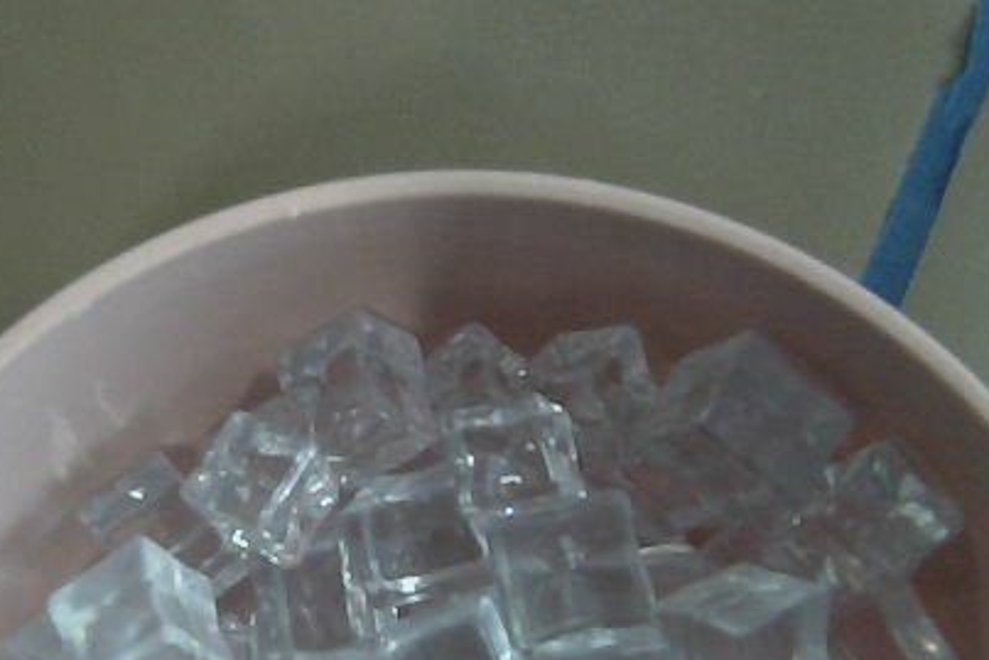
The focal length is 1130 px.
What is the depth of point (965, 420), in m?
0.157
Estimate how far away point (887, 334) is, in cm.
15.4
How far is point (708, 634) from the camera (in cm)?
18.6
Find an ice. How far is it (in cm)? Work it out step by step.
Position in the image: (357, 374)
Edge pixels: (327, 327), (408, 459)
Span in the image = √((408 - 327)² + (459 - 327)²) = 155 px
True span ≈ 2.8 cm
Depth = focal length × true span / span in the image = 1130 × 2.8 / 155 = 20.4 cm
